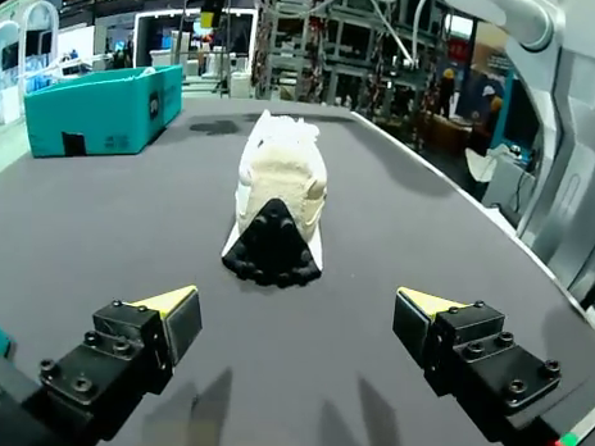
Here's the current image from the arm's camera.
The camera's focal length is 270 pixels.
How far off is the point at (481, 49) from whoever took this picture?
[A] 1.30 metres
[B] 3.01 metres
[C] 1.98 metres
B
How far off is the point at (308, 391) from whoever took this picture?
[A] 0.08 metres
[B] 0.04 metres
[C] 0.31 metres
[D] 0.16 metres
D
How far off is the point at (250, 382) from whoever took this picture?
[A] 0.16 metres
[B] 0.23 metres
[C] 0.11 metres
A
How far off is the point at (359, 326) from whoever took this picture?
[A] 0.21 metres
[B] 0.38 metres
A
How far off is the point at (327, 60) from whoever took this picture?
[A] 3.15 metres
[B] 2.15 metres
[C] 1.46 metres
[D] 4.62 metres
B
How far off is the point at (146, 54) from whoever took this picture?
[A] 7.84 metres
[B] 4.12 metres
B
